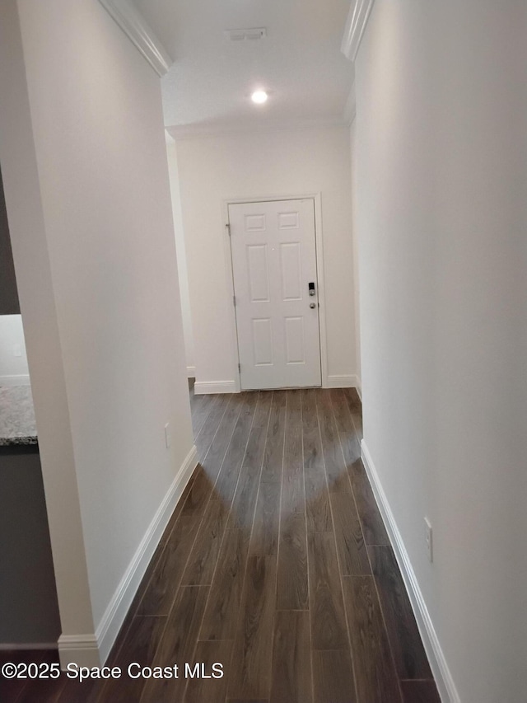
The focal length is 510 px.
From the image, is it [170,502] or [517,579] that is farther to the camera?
[170,502]

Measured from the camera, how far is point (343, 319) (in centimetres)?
529

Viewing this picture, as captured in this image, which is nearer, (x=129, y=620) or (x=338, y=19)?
(x=129, y=620)

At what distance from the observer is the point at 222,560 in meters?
2.39

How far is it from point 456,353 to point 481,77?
2.09 feet

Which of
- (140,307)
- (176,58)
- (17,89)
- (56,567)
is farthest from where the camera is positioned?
(176,58)

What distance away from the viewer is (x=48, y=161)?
5.26 ft

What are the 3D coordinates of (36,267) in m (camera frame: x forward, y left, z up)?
(1.58, 0.71, 0.26)

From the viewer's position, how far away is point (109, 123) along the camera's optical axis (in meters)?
2.22

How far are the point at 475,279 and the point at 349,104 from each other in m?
3.70

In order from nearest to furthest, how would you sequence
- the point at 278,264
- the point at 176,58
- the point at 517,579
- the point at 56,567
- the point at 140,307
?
the point at 517,579
the point at 56,567
the point at 140,307
the point at 176,58
the point at 278,264

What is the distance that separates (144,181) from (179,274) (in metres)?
3.80

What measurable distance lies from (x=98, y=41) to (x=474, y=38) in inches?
65.0

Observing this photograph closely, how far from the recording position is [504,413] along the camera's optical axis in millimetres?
1012

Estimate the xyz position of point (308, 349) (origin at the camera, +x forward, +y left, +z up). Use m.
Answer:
(5.38, -0.48, 0.03)

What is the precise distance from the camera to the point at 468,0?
112 centimetres

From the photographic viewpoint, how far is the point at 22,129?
1.50m

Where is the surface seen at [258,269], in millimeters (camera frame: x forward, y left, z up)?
(5262, 47, 848)

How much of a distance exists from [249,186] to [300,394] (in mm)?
2173

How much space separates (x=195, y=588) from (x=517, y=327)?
71.6 inches

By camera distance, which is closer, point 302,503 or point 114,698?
point 114,698

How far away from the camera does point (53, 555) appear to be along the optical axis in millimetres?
1742

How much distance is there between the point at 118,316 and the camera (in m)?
2.18
